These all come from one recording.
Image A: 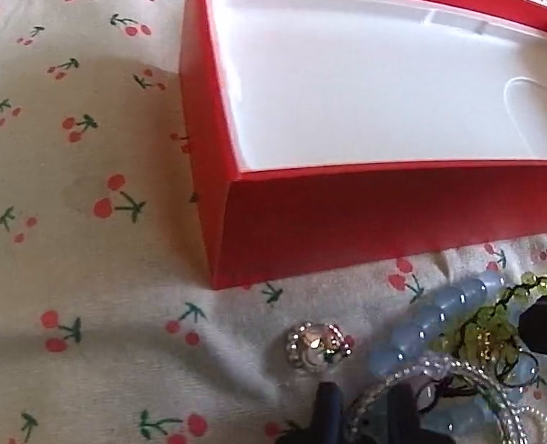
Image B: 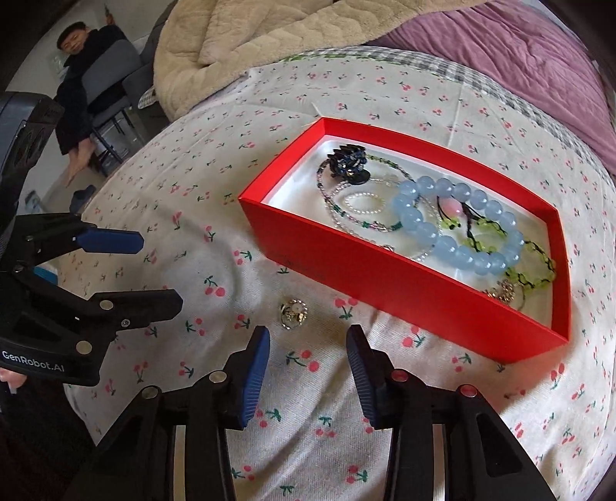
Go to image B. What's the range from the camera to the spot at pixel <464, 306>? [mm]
83 mm
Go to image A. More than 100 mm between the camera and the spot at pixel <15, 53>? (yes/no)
Yes
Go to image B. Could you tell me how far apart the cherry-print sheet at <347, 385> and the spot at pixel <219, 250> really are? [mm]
120 mm
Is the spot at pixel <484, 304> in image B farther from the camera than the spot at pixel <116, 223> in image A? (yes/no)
No
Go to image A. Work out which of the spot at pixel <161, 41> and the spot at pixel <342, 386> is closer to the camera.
The spot at pixel <342, 386>
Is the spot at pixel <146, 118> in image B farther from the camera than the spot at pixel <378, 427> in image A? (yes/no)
Yes
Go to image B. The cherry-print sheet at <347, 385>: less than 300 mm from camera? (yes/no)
Yes
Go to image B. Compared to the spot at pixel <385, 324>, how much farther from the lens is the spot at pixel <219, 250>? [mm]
31 mm
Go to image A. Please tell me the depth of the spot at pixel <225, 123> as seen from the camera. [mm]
87 mm
